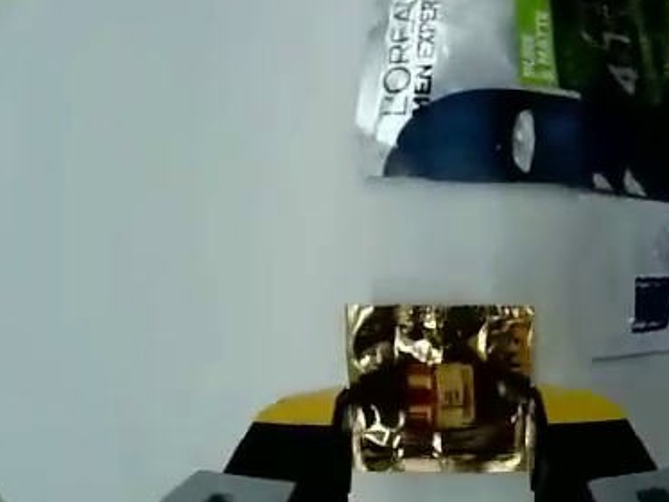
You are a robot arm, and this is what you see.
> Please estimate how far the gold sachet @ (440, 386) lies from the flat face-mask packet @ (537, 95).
Around 11.8 centimetres.
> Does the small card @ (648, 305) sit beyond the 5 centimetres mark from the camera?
yes
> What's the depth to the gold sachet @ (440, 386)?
Depth: 12.5 centimetres.
